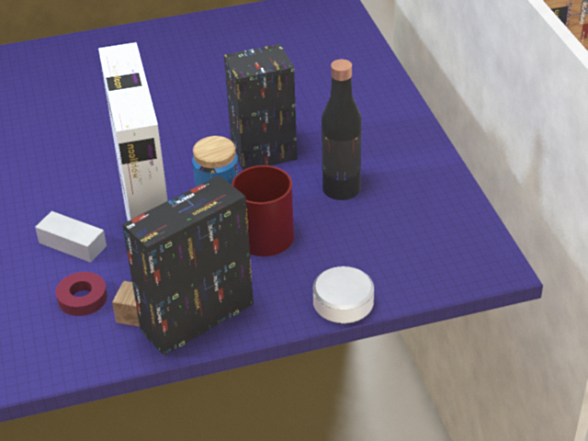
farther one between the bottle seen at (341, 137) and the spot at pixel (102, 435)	spot at pixel (102, 435)
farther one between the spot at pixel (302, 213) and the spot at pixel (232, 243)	spot at pixel (302, 213)
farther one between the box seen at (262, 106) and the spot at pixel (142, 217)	box seen at (262, 106)
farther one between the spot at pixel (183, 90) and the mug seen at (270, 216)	spot at pixel (183, 90)
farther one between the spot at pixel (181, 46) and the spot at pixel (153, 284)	spot at pixel (181, 46)
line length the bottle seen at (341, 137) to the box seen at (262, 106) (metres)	0.15
